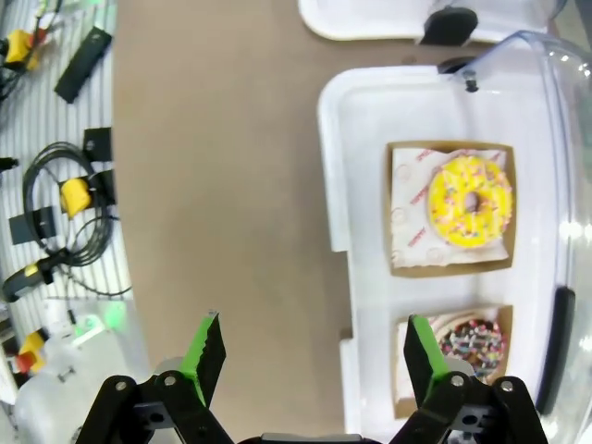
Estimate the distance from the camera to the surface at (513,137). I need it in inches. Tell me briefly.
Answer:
12.4 inches from the camera.
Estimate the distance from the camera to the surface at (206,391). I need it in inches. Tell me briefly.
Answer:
4.3 inches from the camera.
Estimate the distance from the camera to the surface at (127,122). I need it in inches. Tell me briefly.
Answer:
14.0 inches from the camera.
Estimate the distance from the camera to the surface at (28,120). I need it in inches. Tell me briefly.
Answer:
20.2 inches from the camera.
